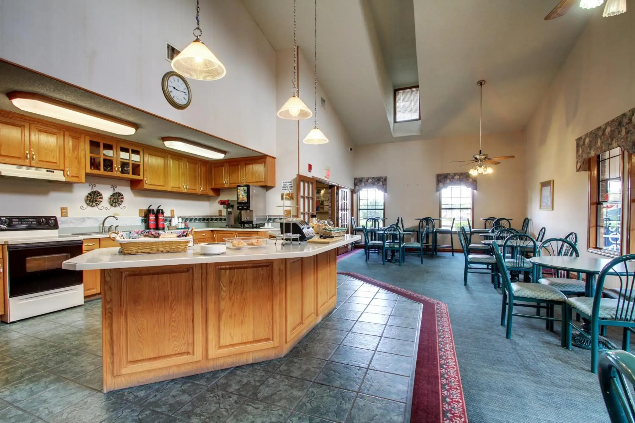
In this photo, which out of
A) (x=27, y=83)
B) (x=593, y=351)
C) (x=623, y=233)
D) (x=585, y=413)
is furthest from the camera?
(x=623, y=233)

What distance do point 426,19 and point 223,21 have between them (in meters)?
3.35

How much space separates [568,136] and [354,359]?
546 centimetres

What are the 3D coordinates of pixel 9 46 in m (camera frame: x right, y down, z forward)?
(-2.32, -1.25, 2.06)

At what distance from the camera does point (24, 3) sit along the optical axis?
2145 millimetres

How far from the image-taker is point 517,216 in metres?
7.29

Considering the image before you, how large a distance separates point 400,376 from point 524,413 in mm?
691

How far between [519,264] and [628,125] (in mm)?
1908

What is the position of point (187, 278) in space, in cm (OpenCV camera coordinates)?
(-89, 46, 188)

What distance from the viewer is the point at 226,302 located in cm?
198

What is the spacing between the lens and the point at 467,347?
2.31 m

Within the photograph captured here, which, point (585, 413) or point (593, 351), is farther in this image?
point (593, 351)

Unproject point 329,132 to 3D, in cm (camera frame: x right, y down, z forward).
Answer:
(31, -196, 680)

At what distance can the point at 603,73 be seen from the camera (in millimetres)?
3684

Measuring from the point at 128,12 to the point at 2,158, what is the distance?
2.03m

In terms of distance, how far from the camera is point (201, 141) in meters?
4.28

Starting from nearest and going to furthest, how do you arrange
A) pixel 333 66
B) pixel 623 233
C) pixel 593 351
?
1. pixel 593 351
2. pixel 623 233
3. pixel 333 66

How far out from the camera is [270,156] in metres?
5.31

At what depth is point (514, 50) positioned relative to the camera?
4.98 meters

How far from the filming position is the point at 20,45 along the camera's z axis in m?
2.12

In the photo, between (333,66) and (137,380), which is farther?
(333,66)

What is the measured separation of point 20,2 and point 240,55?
2.75 metres

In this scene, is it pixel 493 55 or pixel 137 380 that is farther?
pixel 493 55
